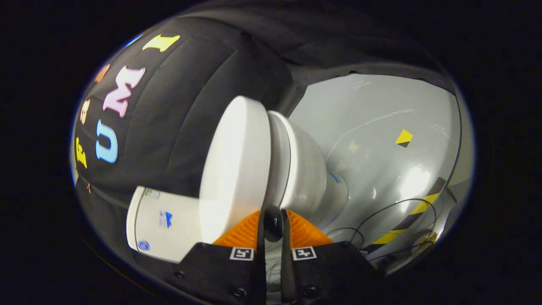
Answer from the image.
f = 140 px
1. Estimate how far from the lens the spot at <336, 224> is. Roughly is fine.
About 317 mm
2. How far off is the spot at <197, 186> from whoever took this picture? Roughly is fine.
About 814 mm
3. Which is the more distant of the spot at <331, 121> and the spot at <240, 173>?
The spot at <331, 121>
